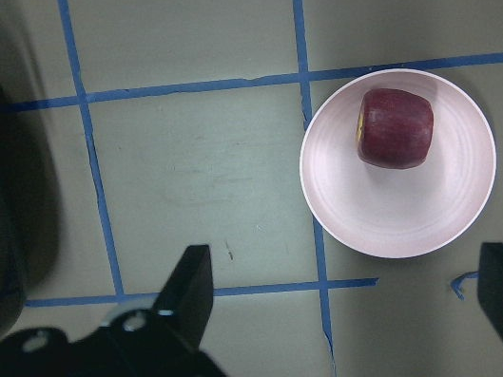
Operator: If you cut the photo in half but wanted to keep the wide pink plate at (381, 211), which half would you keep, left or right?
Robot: right
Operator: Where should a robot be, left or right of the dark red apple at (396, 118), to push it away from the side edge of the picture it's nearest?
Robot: right
